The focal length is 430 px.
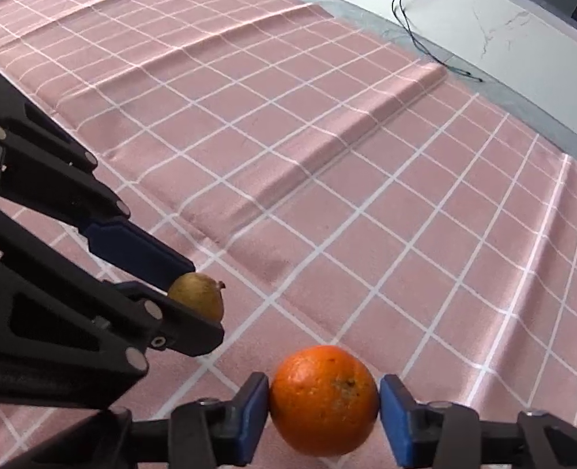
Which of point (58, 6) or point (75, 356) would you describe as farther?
point (58, 6)

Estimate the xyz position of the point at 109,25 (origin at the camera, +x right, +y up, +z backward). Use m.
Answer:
(-0.193, 0.227, -0.396)

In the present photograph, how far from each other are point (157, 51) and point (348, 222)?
0.251 m

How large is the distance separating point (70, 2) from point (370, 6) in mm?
1387

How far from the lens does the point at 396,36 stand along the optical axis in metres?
1.447

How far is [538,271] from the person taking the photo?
10.63 inches

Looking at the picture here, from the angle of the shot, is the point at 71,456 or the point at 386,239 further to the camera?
the point at 386,239

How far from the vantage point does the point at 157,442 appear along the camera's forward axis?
8.4 centimetres

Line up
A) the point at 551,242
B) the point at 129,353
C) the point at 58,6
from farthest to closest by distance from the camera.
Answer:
1. the point at 58,6
2. the point at 551,242
3. the point at 129,353

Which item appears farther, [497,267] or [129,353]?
[497,267]

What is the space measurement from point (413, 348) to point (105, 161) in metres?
0.225

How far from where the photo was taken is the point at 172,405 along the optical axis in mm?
183

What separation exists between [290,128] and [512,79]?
1413mm

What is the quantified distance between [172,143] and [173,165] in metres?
0.024

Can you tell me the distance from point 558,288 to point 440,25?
1.461 meters

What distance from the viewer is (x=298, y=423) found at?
4.86 inches

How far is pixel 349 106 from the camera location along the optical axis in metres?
0.351

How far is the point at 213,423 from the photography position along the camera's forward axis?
0.095m

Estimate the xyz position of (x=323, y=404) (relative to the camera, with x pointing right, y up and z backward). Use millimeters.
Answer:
(10, -51, -123)

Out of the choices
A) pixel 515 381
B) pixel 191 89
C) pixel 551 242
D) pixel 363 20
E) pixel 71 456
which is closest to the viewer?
pixel 71 456

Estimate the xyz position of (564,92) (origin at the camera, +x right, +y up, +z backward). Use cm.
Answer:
(96.3, 54.2, -125.9)

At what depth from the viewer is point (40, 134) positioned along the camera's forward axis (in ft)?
0.451

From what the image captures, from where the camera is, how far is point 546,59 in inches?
48.62
